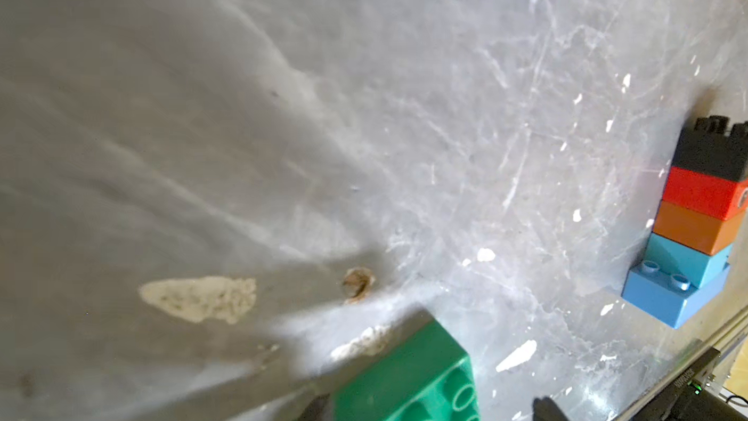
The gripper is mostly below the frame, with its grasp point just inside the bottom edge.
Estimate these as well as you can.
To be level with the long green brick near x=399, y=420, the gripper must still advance 0.6 cm.
